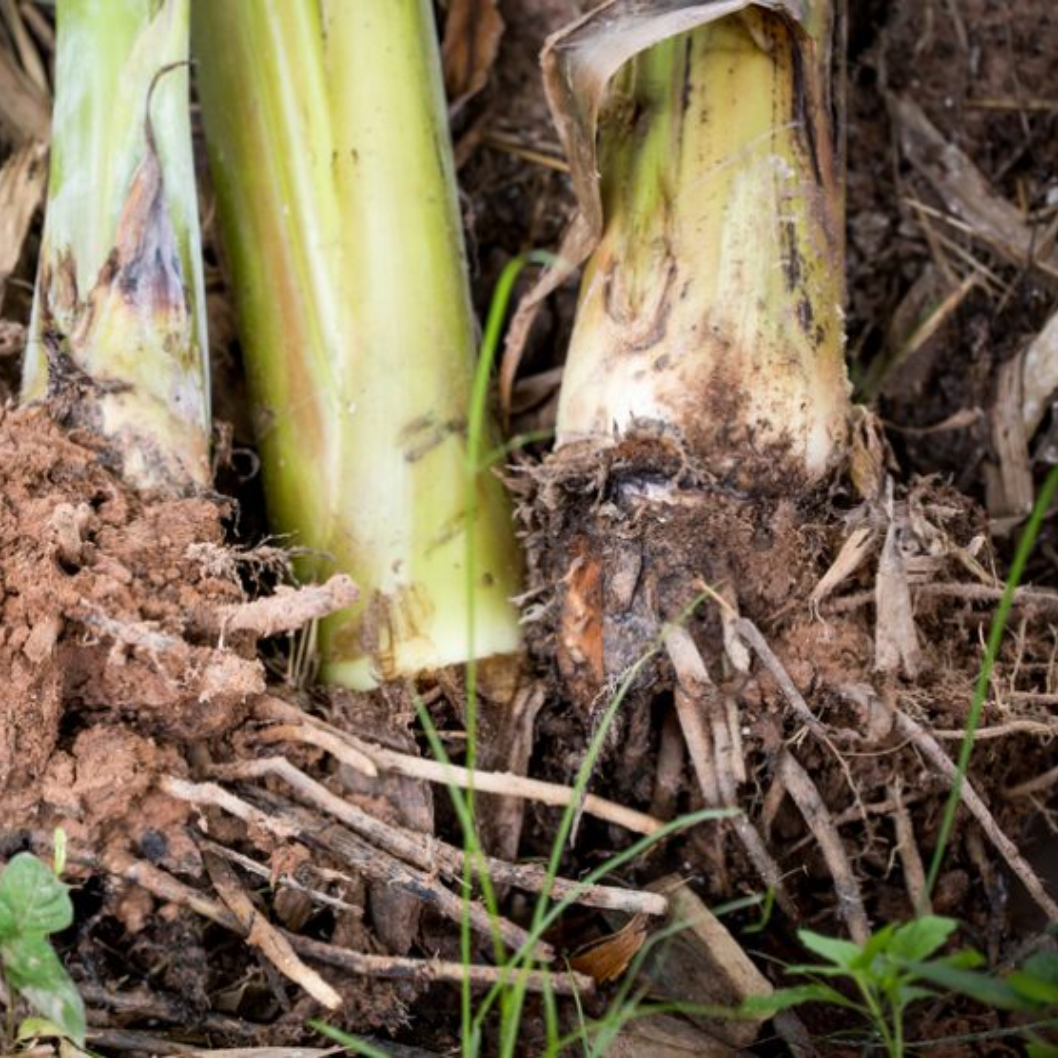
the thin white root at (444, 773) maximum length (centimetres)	12.0
